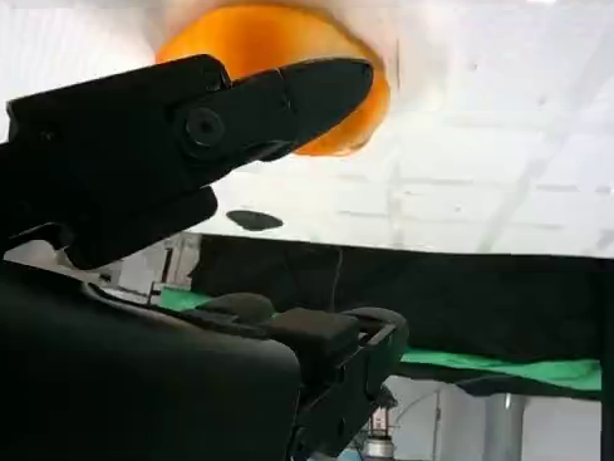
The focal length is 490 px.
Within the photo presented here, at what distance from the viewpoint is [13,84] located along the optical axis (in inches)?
11.15

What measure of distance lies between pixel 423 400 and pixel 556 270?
4.329 feet

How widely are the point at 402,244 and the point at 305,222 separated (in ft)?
0.35

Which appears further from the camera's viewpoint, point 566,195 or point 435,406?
point 435,406

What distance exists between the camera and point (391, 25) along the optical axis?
0.19m

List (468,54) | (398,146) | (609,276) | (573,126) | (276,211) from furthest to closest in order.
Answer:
1. (609,276)
2. (276,211)
3. (398,146)
4. (573,126)
5. (468,54)

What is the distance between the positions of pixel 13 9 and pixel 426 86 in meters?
0.19

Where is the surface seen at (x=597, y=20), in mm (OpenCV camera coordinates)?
(103, -74, 172)

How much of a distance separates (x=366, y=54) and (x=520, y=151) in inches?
4.79

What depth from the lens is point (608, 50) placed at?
18.6 centimetres

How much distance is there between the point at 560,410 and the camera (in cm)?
155.8

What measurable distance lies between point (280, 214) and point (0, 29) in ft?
0.93

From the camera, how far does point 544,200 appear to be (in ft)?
1.14

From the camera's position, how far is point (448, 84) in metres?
0.23

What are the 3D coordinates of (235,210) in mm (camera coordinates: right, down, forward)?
(-70, -20, 488)

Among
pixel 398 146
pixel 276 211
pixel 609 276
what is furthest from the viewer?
pixel 609 276

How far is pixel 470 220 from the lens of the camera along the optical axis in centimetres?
41.5

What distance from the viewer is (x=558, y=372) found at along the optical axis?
0.78 m

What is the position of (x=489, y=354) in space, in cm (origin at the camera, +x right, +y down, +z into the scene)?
(28.6, 19.6, 76.8)

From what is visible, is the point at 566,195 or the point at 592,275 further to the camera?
the point at 592,275

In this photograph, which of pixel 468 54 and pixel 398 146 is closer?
pixel 468 54

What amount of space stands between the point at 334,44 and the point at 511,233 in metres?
0.30

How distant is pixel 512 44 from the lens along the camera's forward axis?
19.1 cm
